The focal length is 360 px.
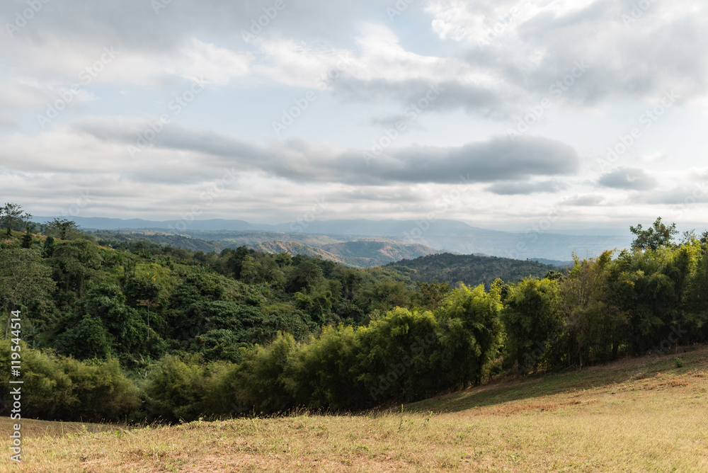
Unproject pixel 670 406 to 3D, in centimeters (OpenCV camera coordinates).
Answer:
(1468, 791, 1658)

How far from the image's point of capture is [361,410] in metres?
29.6

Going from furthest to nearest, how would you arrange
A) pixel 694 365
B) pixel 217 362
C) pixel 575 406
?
pixel 217 362 > pixel 694 365 > pixel 575 406

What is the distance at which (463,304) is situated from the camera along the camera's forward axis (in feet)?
97.1

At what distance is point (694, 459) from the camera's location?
9.50 metres

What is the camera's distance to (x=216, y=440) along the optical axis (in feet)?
37.4

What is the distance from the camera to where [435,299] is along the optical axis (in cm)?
4516

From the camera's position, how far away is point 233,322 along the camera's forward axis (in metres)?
54.9

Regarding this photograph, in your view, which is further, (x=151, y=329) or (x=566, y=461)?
(x=151, y=329)

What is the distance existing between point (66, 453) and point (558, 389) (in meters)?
26.3

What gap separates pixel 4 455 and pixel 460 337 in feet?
85.9

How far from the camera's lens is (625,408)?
17.3 metres

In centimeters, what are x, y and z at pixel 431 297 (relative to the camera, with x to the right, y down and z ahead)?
(994, 785, 4578)

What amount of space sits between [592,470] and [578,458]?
2.78 feet

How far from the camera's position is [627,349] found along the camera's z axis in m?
30.3

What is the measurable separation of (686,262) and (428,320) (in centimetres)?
2163

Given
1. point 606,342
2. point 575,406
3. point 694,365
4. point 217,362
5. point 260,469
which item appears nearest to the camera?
point 260,469

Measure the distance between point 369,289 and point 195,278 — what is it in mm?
33391

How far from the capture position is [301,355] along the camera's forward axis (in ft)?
97.8

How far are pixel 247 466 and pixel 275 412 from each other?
21.2m

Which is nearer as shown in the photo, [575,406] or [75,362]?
[575,406]

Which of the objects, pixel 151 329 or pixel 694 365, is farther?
pixel 151 329

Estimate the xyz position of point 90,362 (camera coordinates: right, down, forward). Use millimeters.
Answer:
(-25552, 12278, 34688)
